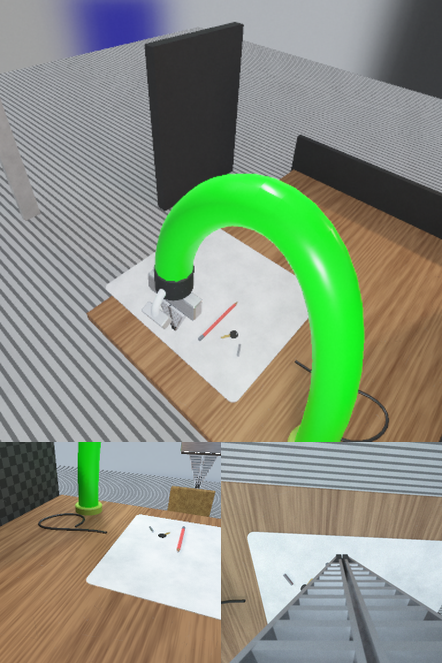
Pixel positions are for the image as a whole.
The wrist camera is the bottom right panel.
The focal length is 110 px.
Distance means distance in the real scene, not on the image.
Operator: Compute the norm of the vector from pixel (282, 496) to pixel (236, 461).
Robot: 1.164 meters
Operator: Out of pixel (330, 646) and pixel (282, 496), which one is the farther away?
Robot: Pixel (282, 496)
Operator: how far away is pixel (364, 443) from the camera in this shot
Robot: 0.855 meters
Operator: Distance of pixel (405, 469) relative to pixel (364, 443)?
Robot: 0.395 meters
Operator: Estimate the distance between the camera and pixel (314, 463).
Robot: 0.894 meters
Operator: At what distance from the camera does pixel (250, 570) appear?
Robot: 0.234 meters
Operator: What depth would a depth sensor at the camera report for pixel (236, 461)?
Robot: 0.883 meters
